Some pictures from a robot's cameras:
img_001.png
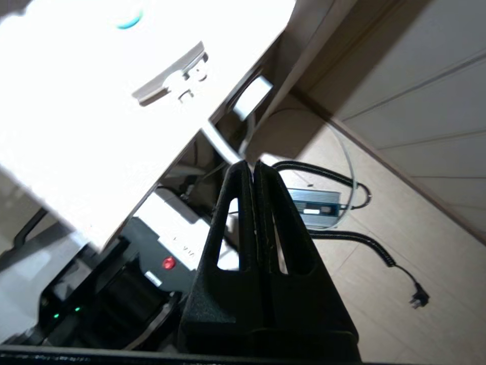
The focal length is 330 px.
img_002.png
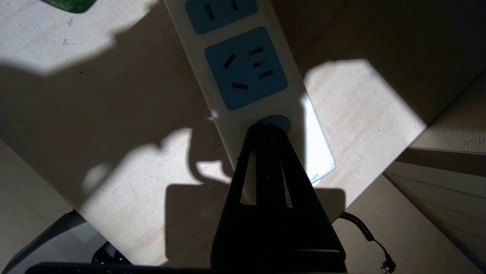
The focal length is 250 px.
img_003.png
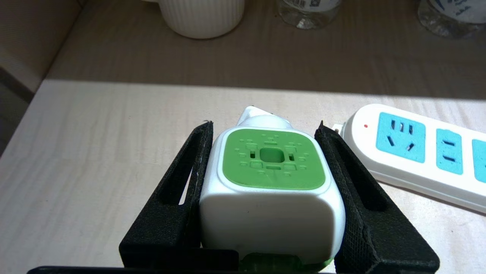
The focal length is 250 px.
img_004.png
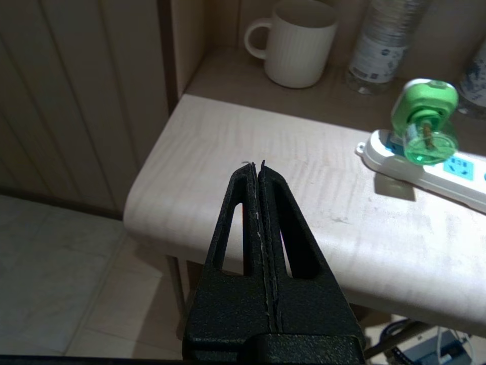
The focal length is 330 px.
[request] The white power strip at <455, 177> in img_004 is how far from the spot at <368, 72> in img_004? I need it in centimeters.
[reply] approx. 19.0 cm
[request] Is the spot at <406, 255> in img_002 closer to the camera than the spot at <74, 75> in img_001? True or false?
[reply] false
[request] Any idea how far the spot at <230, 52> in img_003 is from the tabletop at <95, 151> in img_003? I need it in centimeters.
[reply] approx. 15.5 cm
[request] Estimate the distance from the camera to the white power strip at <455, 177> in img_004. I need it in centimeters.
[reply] approx. 37.8 cm
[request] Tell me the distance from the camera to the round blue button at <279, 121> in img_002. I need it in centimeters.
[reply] approx. 12.6 cm
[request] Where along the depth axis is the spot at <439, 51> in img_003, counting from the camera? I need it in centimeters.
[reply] approx. 25.8 cm
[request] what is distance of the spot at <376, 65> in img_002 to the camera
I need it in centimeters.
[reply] approx. 19.3 cm
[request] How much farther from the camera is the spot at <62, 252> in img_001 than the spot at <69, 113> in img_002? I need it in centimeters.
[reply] 47.8 cm
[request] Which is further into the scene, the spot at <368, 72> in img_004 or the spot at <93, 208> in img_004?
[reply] the spot at <93, 208> in img_004
